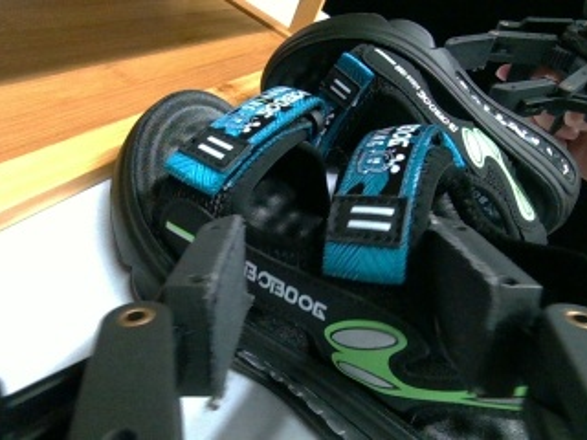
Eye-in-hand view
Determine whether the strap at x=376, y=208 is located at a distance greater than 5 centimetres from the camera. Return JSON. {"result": true}
